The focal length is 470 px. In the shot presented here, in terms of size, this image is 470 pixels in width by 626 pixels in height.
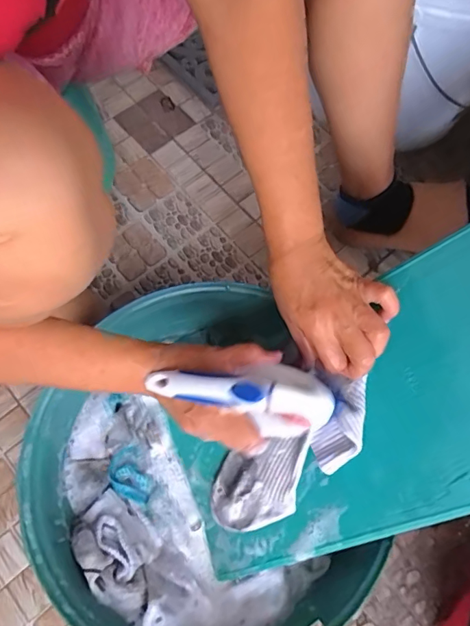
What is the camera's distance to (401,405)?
0.392 m

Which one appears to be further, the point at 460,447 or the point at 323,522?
the point at 323,522

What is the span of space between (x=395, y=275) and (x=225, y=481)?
266 millimetres

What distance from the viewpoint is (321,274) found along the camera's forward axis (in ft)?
1.312

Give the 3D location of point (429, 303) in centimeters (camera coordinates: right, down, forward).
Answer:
(16.3, -0.8, 39.6)

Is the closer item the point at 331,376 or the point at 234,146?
the point at 331,376

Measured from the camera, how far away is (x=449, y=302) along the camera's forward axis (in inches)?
15.35

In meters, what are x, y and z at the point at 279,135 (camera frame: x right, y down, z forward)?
(0.034, -0.134, 0.359)

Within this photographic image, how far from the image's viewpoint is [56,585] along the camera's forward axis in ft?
1.395

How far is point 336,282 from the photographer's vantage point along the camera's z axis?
1.315ft

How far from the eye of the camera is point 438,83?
1.955 ft

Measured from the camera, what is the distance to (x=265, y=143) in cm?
36.4

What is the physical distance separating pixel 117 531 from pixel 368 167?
1.618ft

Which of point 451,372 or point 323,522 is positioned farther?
point 323,522

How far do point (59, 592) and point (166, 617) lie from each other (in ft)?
0.329

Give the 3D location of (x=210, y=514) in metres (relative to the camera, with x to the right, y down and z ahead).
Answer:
(-0.026, 0.217, 0.507)

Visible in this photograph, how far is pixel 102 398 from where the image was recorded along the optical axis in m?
0.538

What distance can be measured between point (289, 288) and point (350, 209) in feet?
0.939

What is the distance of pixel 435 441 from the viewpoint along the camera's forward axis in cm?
37.4

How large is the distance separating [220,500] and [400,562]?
0.235 m

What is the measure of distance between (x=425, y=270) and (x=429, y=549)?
1.158ft

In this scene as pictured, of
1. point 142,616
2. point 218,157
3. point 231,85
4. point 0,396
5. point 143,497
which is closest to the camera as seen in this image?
point 231,85

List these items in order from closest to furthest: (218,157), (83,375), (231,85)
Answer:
(231,85) → (83,375) → (218,157)
